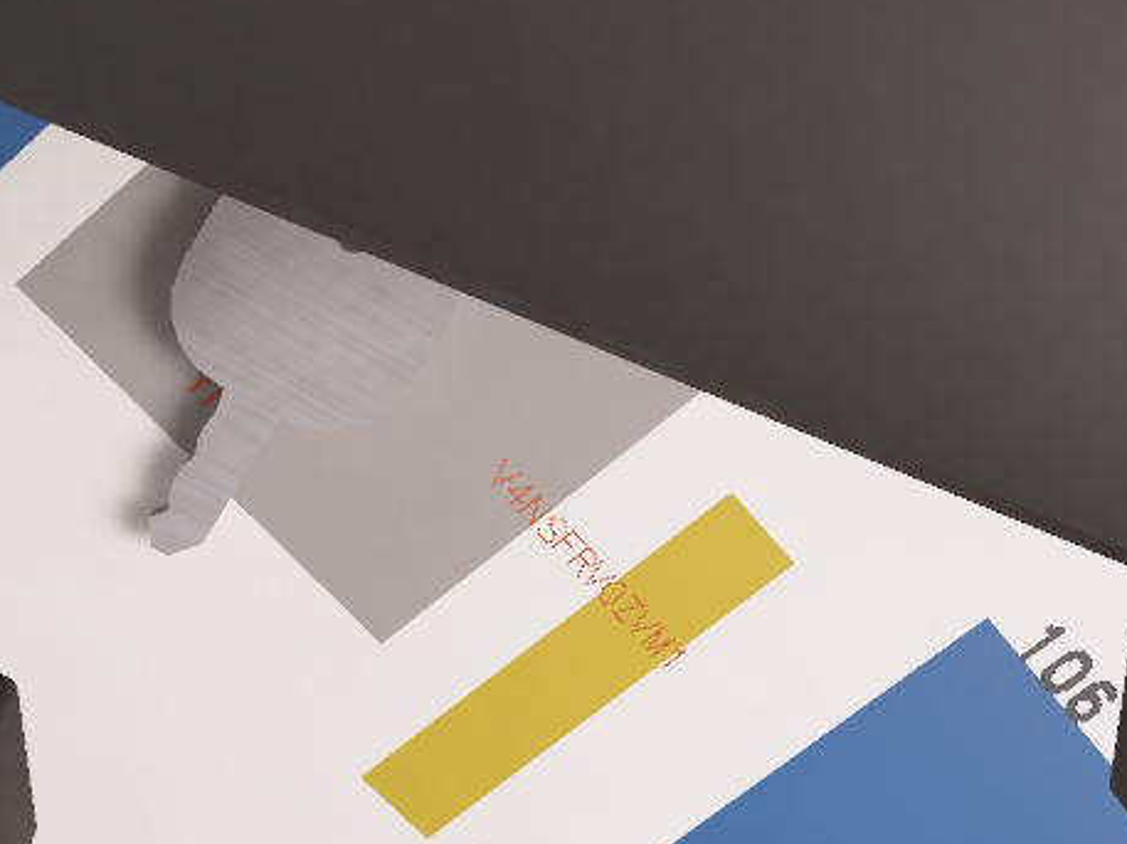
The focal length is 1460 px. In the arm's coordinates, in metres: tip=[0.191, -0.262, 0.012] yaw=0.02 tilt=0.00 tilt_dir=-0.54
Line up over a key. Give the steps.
Key: at (287, 346)
Going straight down, the gripper lands at: (511, 411)
Error right in the picture ≈ -0.022 m
Error up in the picture ≈ 0.009 m
Picture right, in the arm's axes = (cos(yaw), sin(yaw)) = (cos(0.02), sin(0.02)) = (1.000, 0.020)
Picture up, in the arm's axes = (-sin(yaw), cos(yaw)) = (-0.020, 1.000)
Move = error right × picture right + error up × picture up = -0.022 × (1.000, 0.020) + 0.009 × (-0.020, 1.000) = (-0.022, 0.009) m
New position = tip + move = (0.191, -0.262) + (-0.022, 0.009) = (0.169, -0.253) m
Length of the move = √((-0.022)² + 0.009²) = 0.024 m
Already lined up (within 0.02 m)? 0.024 ≥ 0.02, so no
